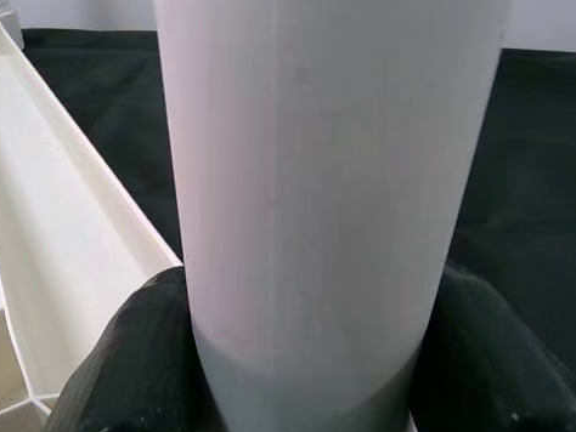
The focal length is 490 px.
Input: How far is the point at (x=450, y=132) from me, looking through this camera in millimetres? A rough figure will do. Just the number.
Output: 55
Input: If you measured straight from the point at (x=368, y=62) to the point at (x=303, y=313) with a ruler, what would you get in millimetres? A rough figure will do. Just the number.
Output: 28
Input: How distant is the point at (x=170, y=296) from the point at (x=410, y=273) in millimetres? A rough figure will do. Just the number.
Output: 35
